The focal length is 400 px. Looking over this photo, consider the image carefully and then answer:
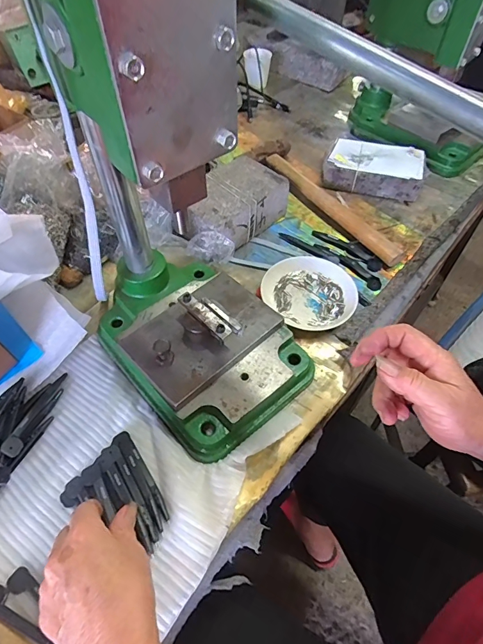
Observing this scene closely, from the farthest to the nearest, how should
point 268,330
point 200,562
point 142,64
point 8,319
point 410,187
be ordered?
point 410,187 → point 8,319 → point 268,330 → point 200,562 → point 142,64

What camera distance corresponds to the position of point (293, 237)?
573 millimetres

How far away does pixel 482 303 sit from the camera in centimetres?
74.0

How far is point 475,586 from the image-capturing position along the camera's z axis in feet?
1.093

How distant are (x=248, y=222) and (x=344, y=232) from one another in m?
0.143

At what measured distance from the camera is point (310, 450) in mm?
401

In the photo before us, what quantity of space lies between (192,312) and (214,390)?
0.273 feet

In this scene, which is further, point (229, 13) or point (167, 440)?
point (167, 440)

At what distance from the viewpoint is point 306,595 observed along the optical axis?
0.754 m

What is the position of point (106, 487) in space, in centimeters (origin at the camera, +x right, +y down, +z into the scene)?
(-12.0, 14.7, 35.2)

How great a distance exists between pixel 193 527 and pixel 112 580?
97mm

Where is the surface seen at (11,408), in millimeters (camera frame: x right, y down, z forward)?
(-235, 89, 405)

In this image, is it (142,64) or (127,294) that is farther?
(127,294)

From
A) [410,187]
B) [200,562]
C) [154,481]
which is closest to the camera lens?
[200,562]

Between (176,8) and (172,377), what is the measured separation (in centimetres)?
28.7

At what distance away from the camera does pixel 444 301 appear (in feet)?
3.822

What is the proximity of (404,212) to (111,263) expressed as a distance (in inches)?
17.60

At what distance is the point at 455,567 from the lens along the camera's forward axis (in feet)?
1.226

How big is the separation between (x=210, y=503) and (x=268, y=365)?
0.465 feet

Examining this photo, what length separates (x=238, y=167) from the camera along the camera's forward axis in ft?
1.905

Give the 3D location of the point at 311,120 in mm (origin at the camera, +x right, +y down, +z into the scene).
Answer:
(137, -395, 773)

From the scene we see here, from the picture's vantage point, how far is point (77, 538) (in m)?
0.265

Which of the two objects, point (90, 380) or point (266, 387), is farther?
point (90, 380)
